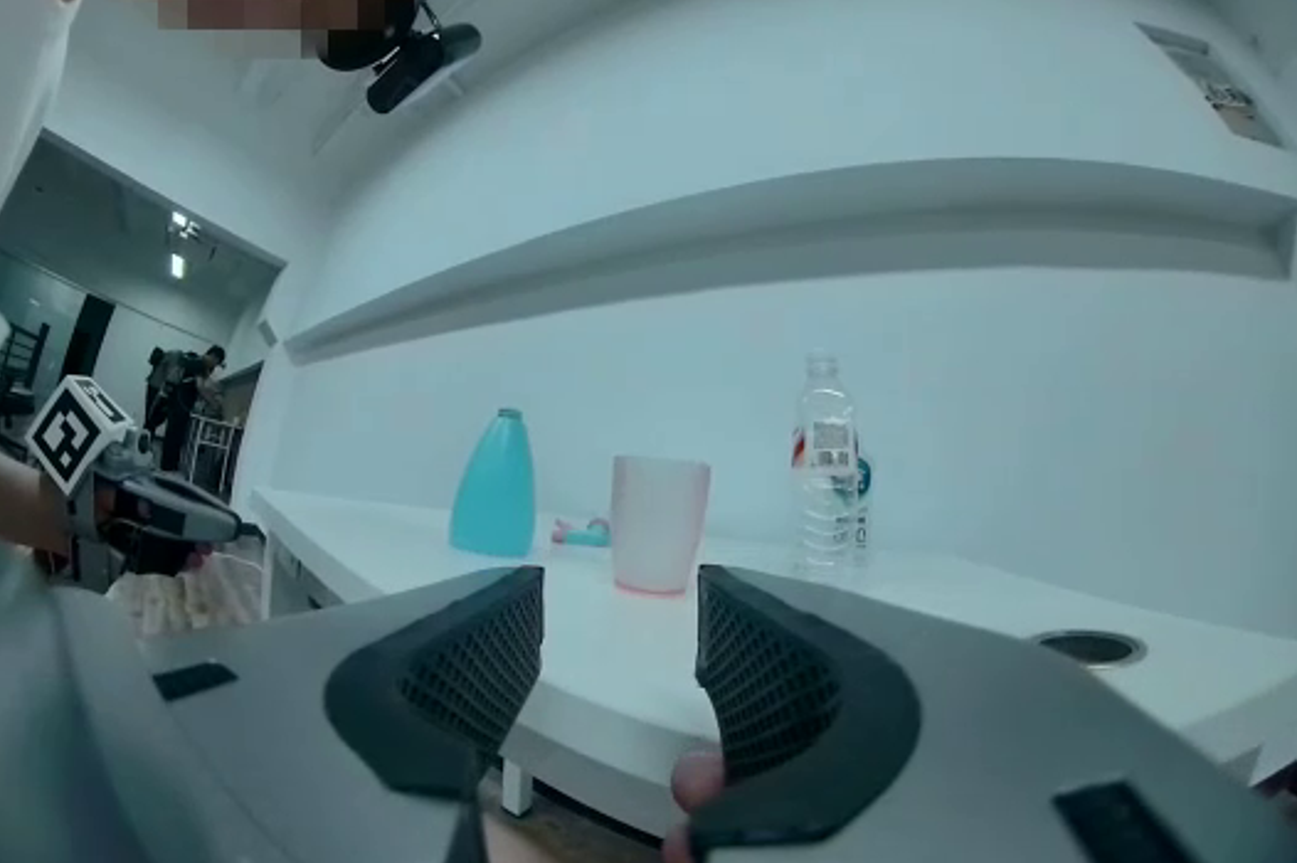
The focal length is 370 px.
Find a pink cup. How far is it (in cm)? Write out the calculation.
Position in the image: (657, 521)
Edges: (612, 527), (703, 527)
Span in the image = 703 − 612 = 91 px
Real span ≈ 6.8 cm
Depth = focal length × real span / span in the image = 370 × 6.8 / 91 = 27.6 cm
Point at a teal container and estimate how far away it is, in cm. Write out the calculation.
Position in the image: (491, 484)
Edges: (459, 483), (533, 483)
Span in the image = 533 − 459 = 74 px
Real span ≈ 6.9 cm
Depth = focal length × real span / span in the image = 370 × 6.9 / 74 = 34.5 cm
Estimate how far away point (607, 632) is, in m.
0.17
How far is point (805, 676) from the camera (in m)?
0.06
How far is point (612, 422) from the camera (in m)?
0.90
